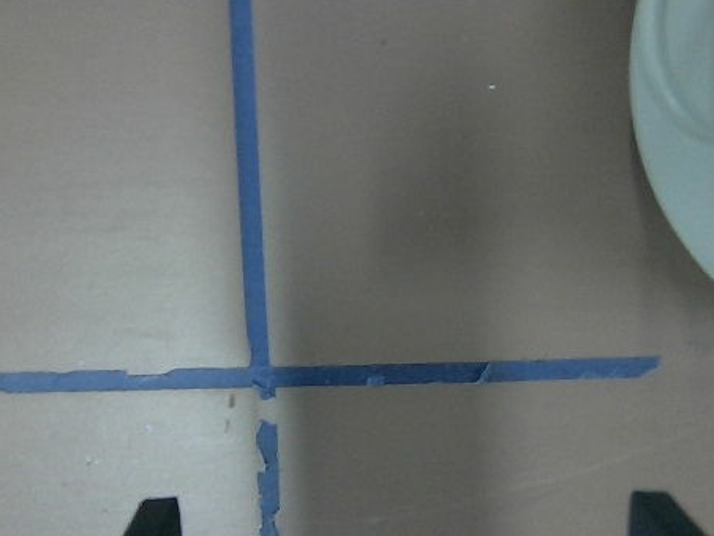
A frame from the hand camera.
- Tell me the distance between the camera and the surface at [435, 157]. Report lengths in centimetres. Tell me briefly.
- The surface at [435, 157] sits about 32.9 cm away.
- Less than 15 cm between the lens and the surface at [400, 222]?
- no
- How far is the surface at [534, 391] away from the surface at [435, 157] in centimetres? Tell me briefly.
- I'd say 11.9 cm.
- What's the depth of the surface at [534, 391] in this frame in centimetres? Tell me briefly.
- Depth: 34.6 cm.
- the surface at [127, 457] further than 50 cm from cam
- no
